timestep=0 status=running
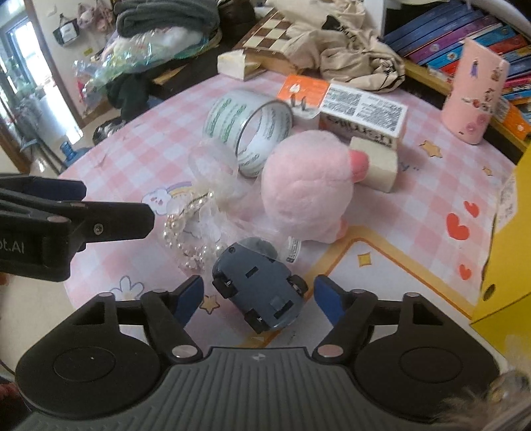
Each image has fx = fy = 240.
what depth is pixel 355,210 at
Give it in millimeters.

224 mm

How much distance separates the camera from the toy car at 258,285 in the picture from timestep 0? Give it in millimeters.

147 mm

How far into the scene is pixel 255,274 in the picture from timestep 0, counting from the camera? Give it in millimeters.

150 mm

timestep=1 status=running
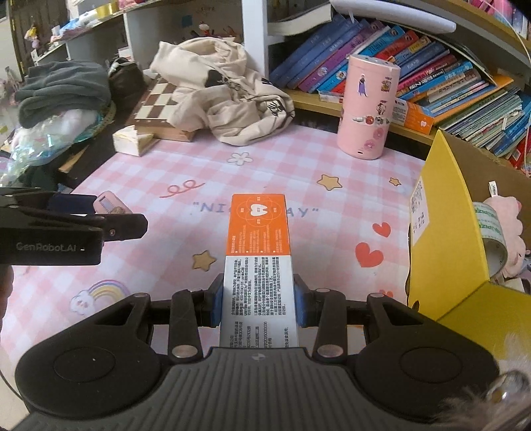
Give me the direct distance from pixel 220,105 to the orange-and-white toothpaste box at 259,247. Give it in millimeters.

336 mm

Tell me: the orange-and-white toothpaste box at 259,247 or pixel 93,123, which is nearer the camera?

The orange-and-white toothpaste box at 259,247

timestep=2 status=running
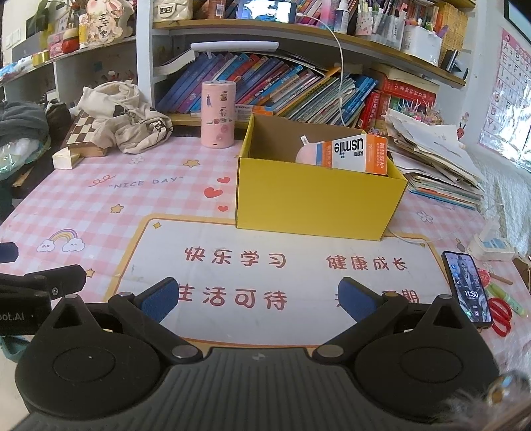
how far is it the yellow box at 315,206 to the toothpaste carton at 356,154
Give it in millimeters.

94 mm

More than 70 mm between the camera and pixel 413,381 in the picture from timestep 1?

No

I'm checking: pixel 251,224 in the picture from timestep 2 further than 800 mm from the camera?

No

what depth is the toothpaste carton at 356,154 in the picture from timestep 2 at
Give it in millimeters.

315 mm

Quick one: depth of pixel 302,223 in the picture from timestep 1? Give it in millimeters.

289 mm

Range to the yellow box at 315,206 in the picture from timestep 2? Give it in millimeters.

344 mm

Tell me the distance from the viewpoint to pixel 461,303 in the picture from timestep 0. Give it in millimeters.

158 mm

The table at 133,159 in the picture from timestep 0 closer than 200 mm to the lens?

No

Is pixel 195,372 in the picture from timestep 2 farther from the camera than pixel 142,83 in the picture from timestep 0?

No

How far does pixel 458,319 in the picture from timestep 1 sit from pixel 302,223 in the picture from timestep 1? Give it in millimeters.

201 mm

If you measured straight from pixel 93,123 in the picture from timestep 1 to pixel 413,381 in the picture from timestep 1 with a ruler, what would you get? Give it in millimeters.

586 mm

